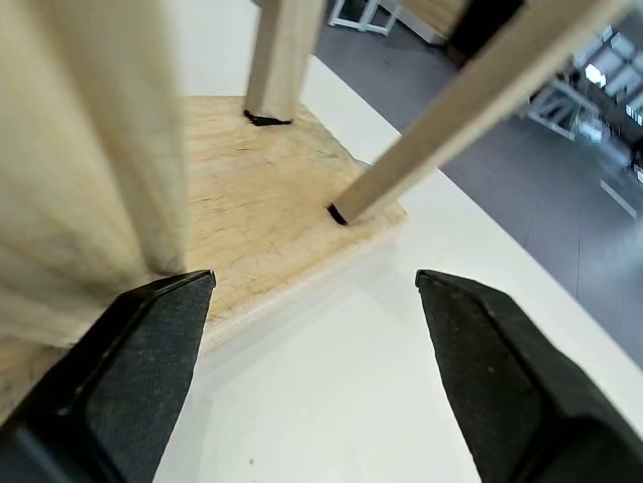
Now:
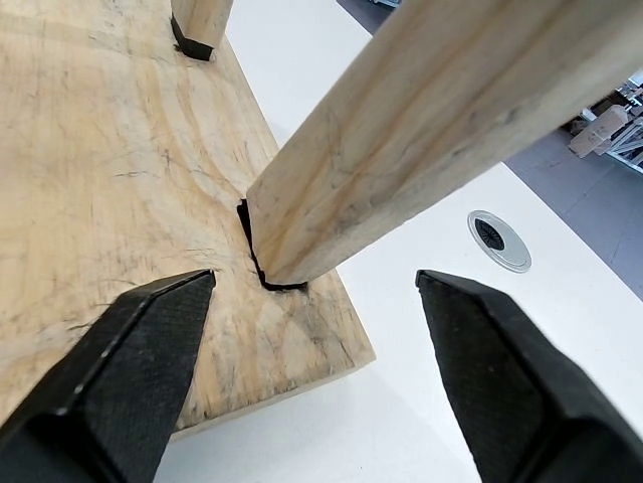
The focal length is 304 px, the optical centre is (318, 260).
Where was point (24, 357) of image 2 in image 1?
out of view
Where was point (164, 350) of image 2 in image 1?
on the gripper
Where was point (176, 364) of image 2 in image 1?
on the gripper
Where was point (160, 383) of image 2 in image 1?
on the gripper
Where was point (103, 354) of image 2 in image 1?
on the gripper
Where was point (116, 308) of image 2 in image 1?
on the gripper
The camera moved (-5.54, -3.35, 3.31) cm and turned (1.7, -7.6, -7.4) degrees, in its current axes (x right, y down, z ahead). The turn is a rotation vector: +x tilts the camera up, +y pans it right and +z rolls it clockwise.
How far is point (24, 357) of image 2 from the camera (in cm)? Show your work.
Same point in image 1: out of view, so can't triangulate
Depth ≈ 7.4 cm
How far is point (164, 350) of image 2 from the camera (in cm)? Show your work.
Same point in image 1: it moves with the camera, so can't triangulate
Depth ≈ 7.1 cm
